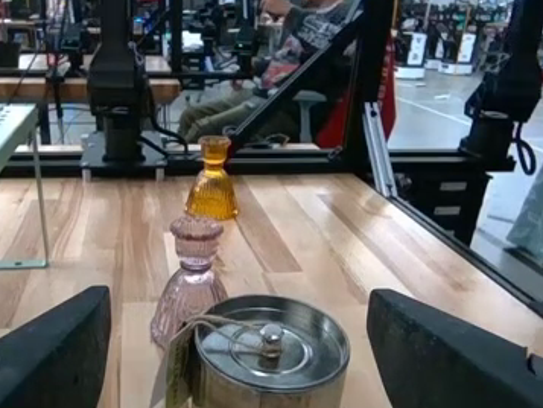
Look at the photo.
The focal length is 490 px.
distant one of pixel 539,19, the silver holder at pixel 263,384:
pixel 539,19
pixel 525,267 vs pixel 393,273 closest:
pixel 393,273
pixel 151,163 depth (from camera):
0.752 m
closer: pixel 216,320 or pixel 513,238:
pixel 216,320
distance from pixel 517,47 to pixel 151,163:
0.587 m
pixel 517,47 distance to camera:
0.823 m
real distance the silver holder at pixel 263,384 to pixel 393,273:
0.335 m
